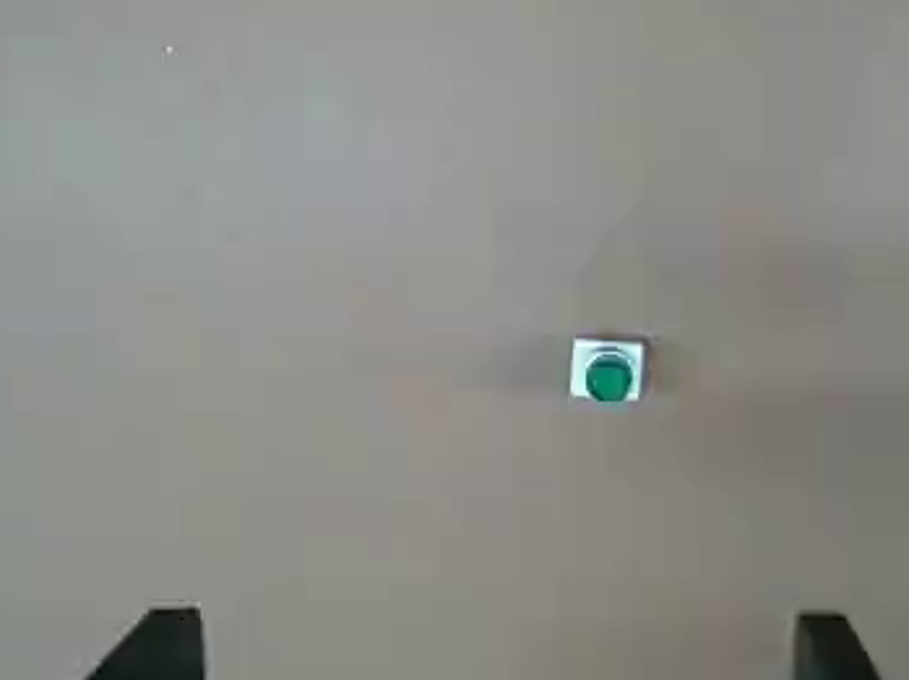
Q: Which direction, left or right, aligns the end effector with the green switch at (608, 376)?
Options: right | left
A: right
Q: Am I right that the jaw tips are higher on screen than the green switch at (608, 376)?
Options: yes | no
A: no
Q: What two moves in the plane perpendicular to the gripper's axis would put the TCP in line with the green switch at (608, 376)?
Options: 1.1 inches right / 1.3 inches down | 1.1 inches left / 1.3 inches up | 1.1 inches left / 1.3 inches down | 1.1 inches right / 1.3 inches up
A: 1.1 inches right / 1.3 inches down
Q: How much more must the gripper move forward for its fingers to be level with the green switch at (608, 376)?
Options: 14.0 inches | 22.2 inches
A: 14.0 inches
